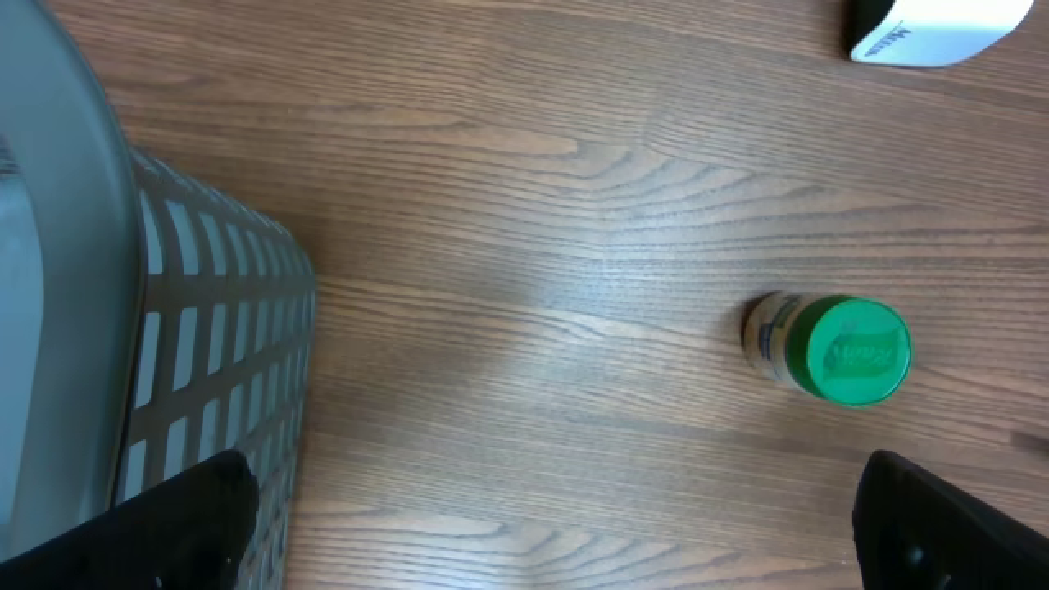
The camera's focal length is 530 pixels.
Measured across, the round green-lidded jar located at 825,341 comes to 0.058 meters.
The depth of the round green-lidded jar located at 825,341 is 0.297 meters.
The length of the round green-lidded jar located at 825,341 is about 0.099 meters.
